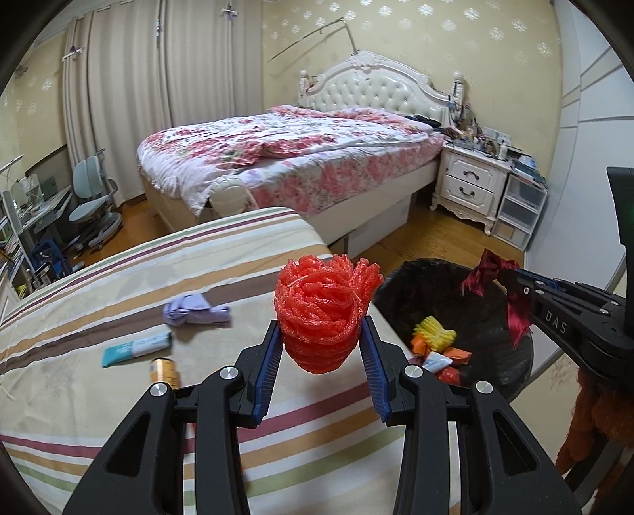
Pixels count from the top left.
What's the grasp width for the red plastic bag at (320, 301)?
4.6 cm

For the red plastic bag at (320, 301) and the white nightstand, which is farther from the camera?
the white nightstand

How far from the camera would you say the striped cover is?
12.7 cm

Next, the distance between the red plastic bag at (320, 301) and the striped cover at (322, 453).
11.0 cm

